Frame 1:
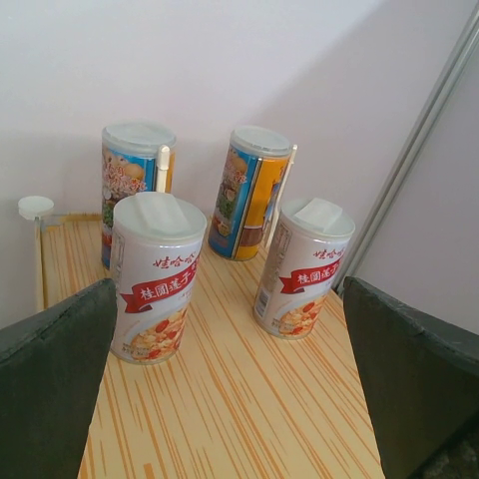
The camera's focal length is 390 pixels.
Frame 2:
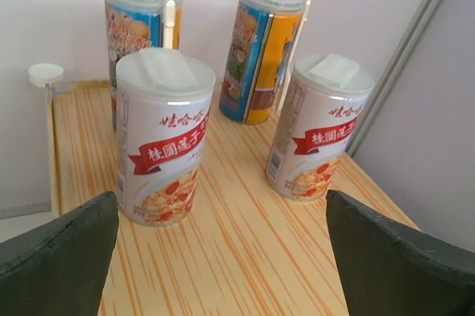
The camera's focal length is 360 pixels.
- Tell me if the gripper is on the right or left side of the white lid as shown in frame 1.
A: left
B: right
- B
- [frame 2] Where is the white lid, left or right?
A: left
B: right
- A
